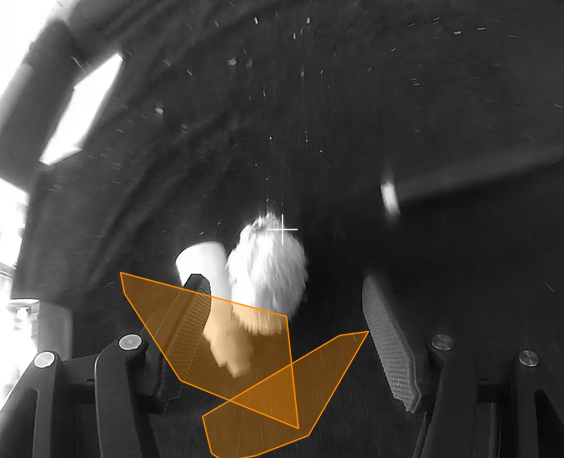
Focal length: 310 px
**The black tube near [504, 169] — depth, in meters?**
0.113m

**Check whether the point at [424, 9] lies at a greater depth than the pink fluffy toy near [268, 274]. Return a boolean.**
true

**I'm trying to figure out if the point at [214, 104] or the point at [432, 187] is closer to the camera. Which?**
the point at [432, 187]

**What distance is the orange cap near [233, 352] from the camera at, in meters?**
0.148m

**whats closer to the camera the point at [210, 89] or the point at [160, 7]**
the point at [210, 89]

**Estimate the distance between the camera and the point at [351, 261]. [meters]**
0.150m

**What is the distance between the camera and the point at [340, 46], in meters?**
0.193m

